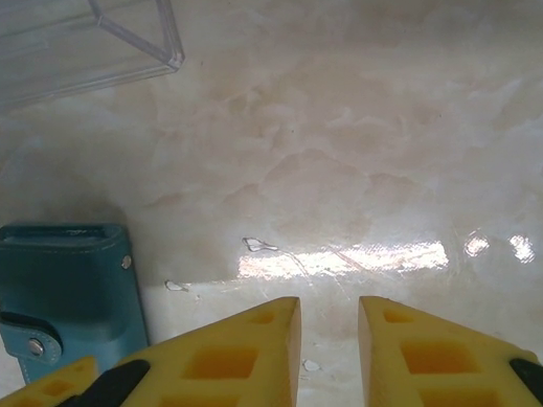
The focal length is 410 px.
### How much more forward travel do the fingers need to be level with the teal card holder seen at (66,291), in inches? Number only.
3.1

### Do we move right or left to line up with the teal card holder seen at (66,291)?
left

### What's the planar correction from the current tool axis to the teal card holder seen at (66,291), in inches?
4.9 left / 2.6 down

